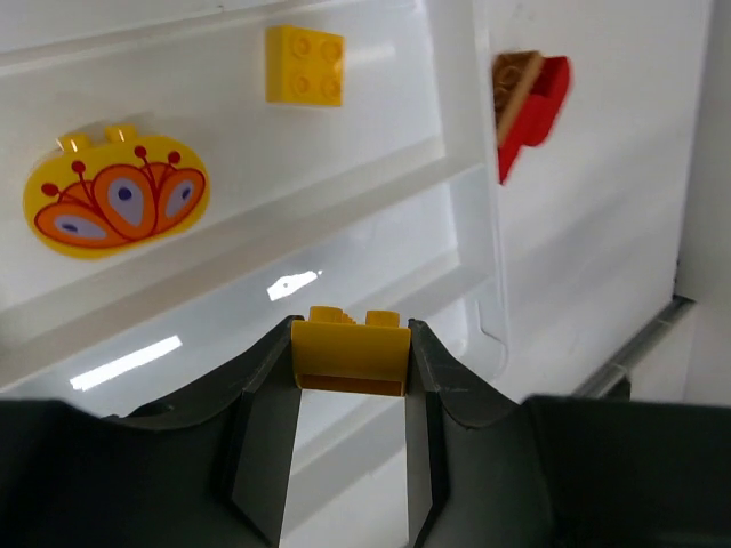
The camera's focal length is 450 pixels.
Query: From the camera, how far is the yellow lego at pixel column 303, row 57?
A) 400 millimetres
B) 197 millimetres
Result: B) 197 millimetres
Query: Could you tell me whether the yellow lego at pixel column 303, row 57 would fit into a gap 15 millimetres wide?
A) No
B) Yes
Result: A) No
